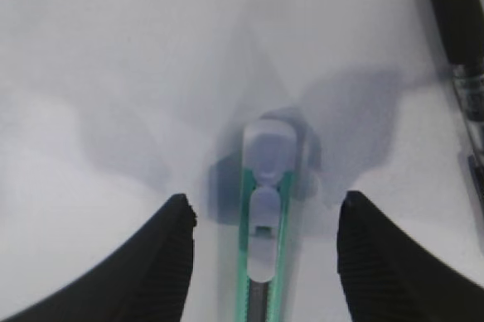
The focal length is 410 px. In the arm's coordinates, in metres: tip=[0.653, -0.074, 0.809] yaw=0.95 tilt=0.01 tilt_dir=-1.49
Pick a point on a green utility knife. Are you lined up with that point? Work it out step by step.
Green utility knife: at (263, 266)
Going straight down, the gripper lands at: (262, 205)
Error right in the image: about 0.000 m
Error up in the image: about -0.021 m
Image right, in the arm's axes = (cos(yaw), sin(yaw)) = (cos(0.95), sin(0.95)) = (0.582, 0.813)
Image up, in the arm's axes = (-sin(yaw), cos(yaw)) = (-0.813, 0.582)
Move = error right * image right + error up * image up = 0.000 * (0.582, 0.813) + (-0.021) * (-0.813, 0.582) = (0.017, -0.012) m
Target = tip + move = (0.653, -0.074) + (0.017, -0.012) = (0.670, -0.086) m
Length of the move = sqrt(0.017^2 + (-0.012)^2) = 0.021 m
Lined up (within 0.02 m)? 0.021 >= 0.02, so no
